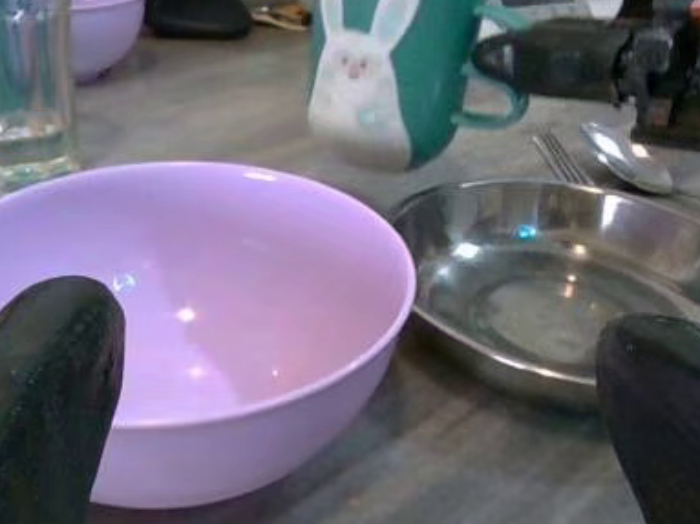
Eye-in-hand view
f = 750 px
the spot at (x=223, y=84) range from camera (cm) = 58.5
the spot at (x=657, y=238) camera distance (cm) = 34.4
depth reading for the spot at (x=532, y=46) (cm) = 32.0
